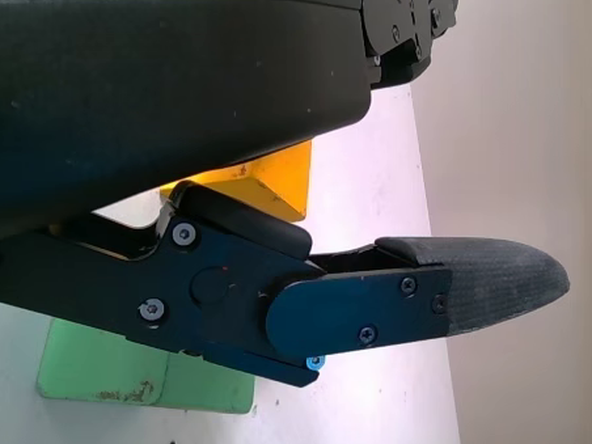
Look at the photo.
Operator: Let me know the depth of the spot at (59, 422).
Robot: Around 0.156 meters.
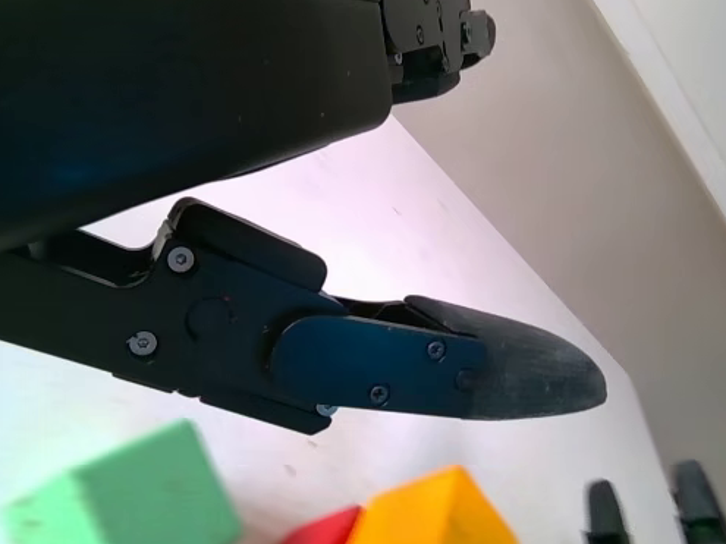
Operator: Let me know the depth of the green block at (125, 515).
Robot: Around 0.166 meters.
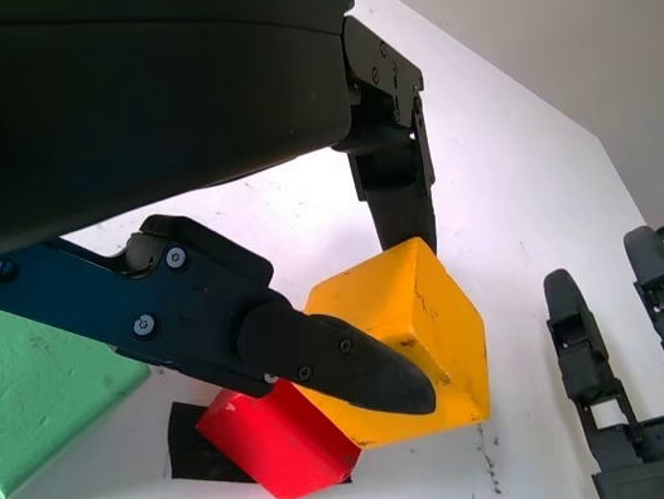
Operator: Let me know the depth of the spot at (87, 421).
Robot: Around 0.123 meters.
